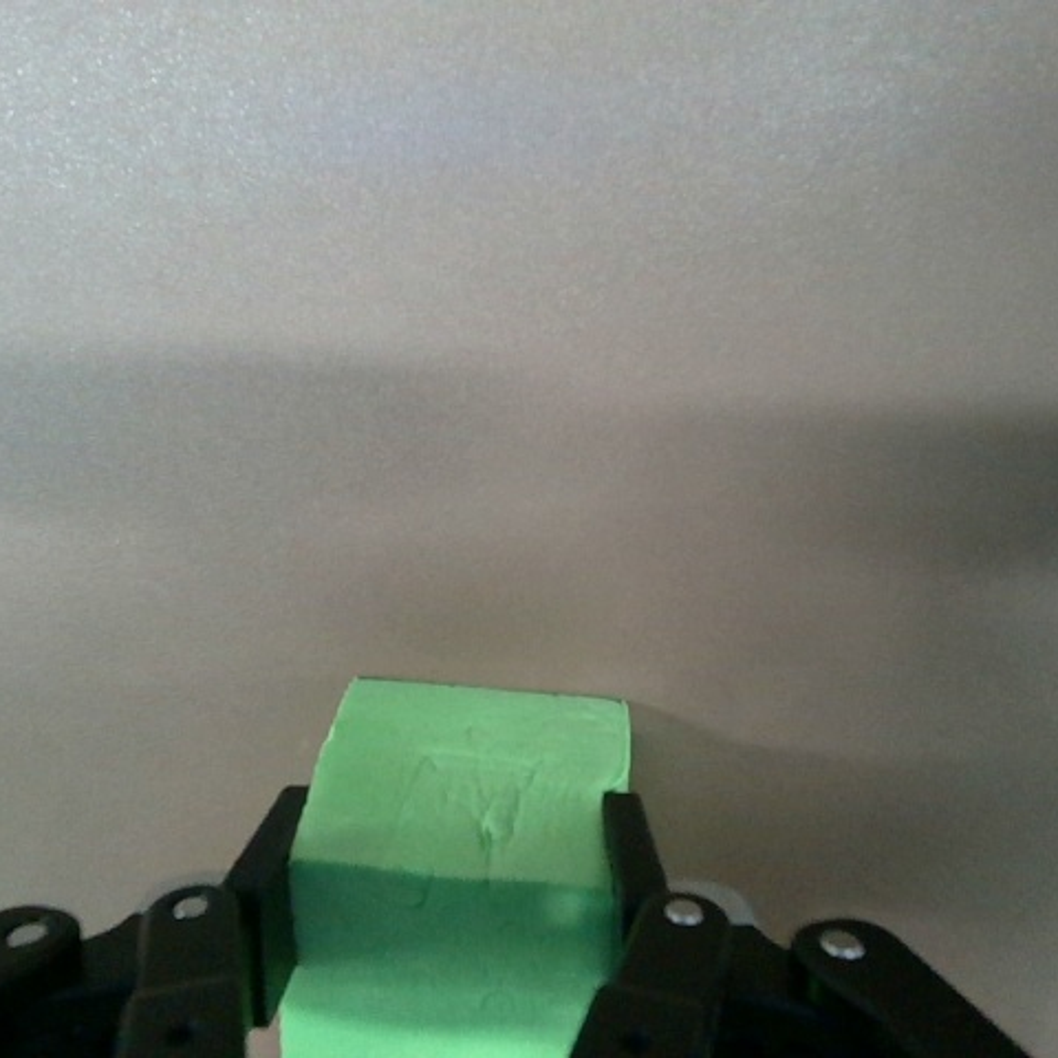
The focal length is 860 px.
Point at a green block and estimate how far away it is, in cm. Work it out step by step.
Position in the image: (455, 913)
Opposite edges: (291, 865), (610, 889)
Apparent size = sqrt((610 - 291)**2 + (889 - 865)**2) = 320 px
Actual size ~ 4.9 cm
Depth = focal length * actual size / apparent size = 860 * 4.9 / 320 = 13.2 cm
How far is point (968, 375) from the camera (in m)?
0.156
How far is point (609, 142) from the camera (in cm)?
14.9
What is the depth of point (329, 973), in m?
0.135
